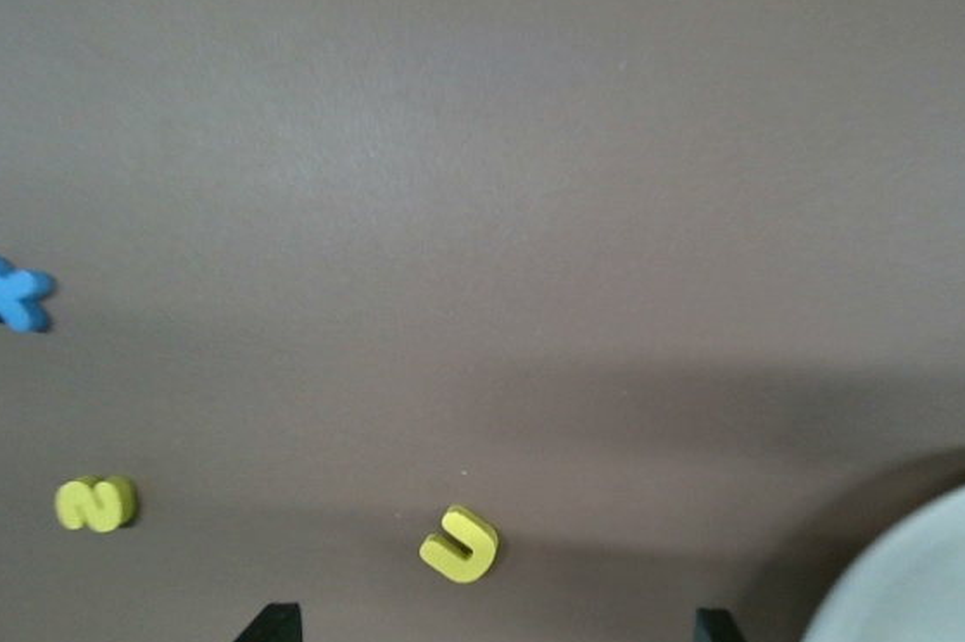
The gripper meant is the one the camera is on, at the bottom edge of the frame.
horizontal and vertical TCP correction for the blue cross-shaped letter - left 0.177 m / up 0.083 m
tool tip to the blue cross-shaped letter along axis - 0.084 m
